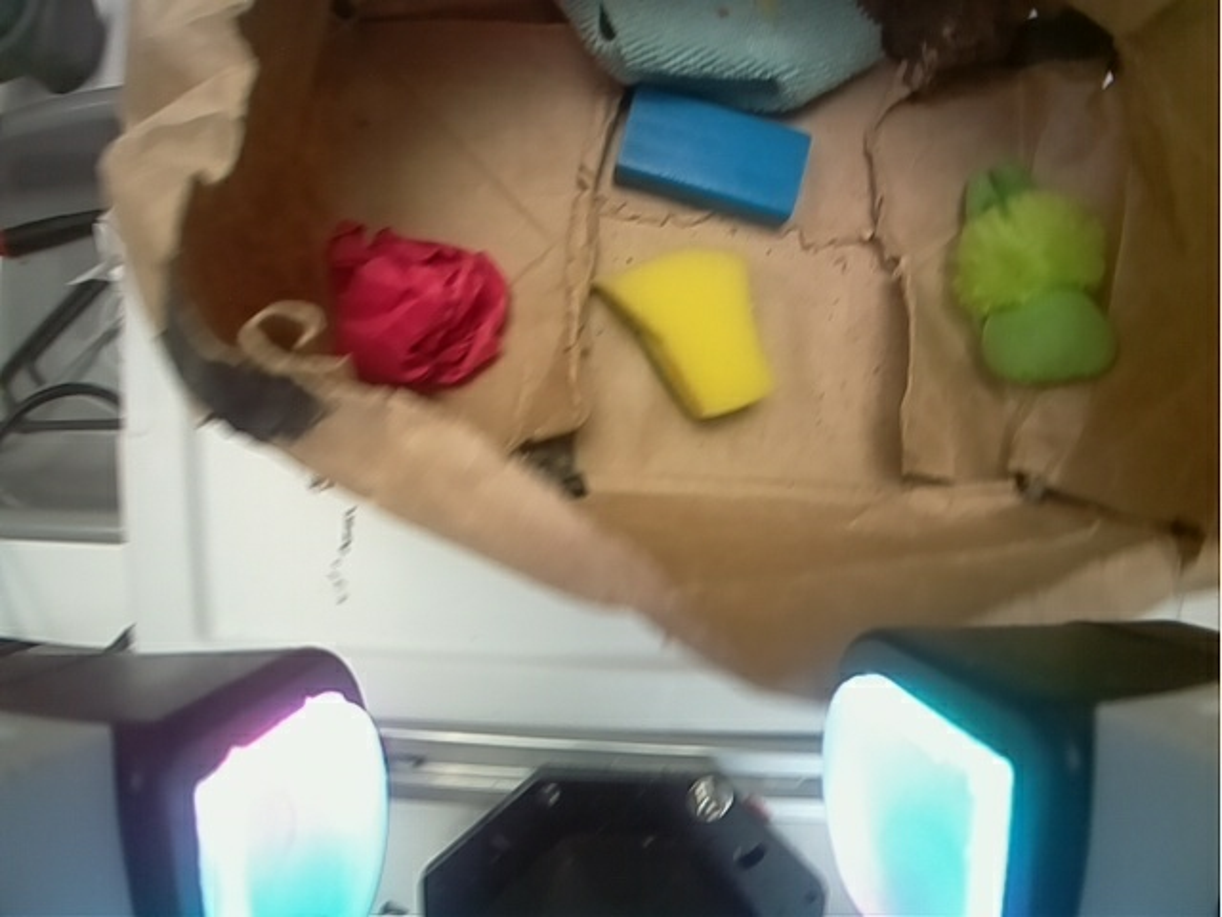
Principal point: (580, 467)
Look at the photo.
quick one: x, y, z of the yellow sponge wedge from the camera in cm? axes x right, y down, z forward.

(3.4, -5.4, 20.5)

